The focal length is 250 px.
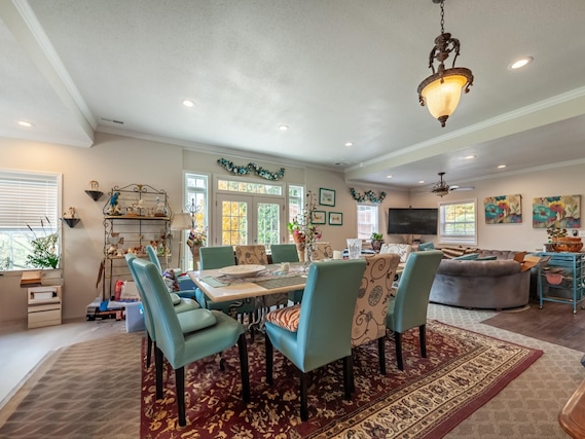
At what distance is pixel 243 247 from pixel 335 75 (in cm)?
222

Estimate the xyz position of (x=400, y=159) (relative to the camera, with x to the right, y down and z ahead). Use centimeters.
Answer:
(205, -114, 477)

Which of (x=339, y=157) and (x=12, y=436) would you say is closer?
(x=12, y=436)

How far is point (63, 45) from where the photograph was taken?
191 centimetres

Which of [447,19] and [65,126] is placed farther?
[65,126]

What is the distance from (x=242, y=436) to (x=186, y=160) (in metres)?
3.97

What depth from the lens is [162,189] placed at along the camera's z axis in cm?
397

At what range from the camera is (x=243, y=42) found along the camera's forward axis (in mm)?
1935

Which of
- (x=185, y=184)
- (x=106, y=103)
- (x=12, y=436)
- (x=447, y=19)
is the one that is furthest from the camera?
(x=185, y=184)

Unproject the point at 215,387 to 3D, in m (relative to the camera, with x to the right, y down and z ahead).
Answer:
(-0.59, 1.27, 1.85)

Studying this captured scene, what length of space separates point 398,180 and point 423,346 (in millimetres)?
4936

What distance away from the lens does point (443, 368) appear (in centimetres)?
214

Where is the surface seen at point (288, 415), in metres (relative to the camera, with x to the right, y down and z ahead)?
(-0.03, 1.25, 1.56)

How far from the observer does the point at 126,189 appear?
12.1ft

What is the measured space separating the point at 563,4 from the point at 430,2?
870 millimetres

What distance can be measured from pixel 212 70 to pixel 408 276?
2.53 m

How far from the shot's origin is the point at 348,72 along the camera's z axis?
235cm

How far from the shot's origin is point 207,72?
2.30m

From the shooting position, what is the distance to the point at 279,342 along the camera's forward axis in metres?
1.72

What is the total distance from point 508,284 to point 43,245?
6.52 m

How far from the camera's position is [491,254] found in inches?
217

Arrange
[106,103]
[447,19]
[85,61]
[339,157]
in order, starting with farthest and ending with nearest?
[339,157] > [106,103] > [85,61] > [447,19]

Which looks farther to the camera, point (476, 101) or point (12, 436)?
point (476, 101)
